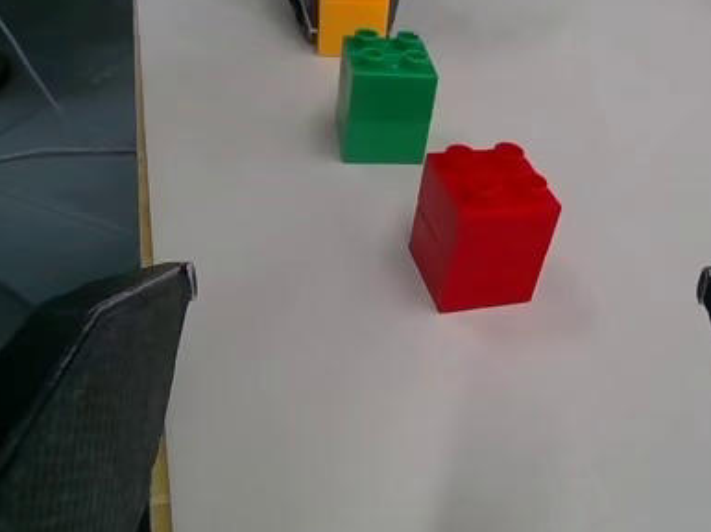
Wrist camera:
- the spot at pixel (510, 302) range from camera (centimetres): 22.3
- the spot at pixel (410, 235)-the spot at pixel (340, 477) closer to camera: spot at pixel (340, 477)
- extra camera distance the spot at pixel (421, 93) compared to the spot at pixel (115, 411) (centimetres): 18.0
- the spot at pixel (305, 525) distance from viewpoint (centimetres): 16.4
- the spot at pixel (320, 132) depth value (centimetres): 28.8
